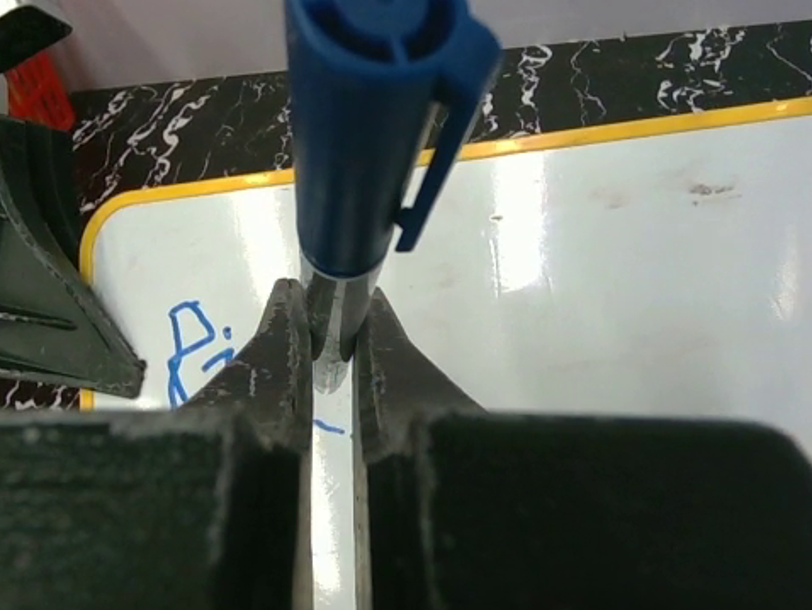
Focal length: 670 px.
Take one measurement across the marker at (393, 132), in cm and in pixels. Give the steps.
Physical span: about 1.6 cm
Endpoints: (293, 139), (469, 128)
Apparent span = sqrt((469 - 293)^2 + (139 - 128)^2) = 176 px
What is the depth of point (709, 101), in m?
0.498
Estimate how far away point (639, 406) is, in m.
0.199
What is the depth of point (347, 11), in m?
0.048
